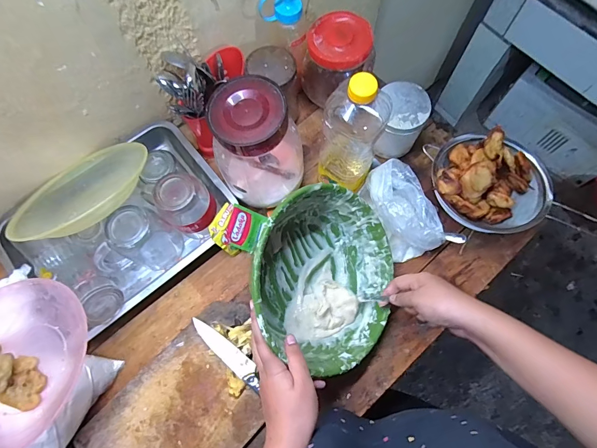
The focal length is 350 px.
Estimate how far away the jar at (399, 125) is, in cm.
58.6
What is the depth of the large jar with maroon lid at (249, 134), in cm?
51.6
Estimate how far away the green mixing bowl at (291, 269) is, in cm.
50.3
